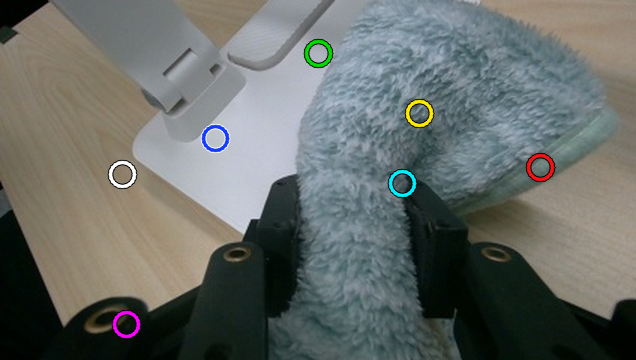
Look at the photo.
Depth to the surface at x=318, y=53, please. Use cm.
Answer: about 17.5 centimetres
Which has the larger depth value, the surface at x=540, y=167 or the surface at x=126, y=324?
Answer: the surface at x=540, y=167
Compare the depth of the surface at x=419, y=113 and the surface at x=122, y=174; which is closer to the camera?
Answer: the surface at x=419, y=113
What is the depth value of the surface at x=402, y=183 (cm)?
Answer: about 8.5 centimetres
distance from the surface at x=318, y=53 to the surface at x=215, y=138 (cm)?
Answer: about 7.1 centimetres
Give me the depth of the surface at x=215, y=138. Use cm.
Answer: about 16.6 centimetres
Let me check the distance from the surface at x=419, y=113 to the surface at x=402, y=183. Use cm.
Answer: about 1.9 centimetres
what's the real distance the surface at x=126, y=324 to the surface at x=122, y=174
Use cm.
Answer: about 15.9 centimetres
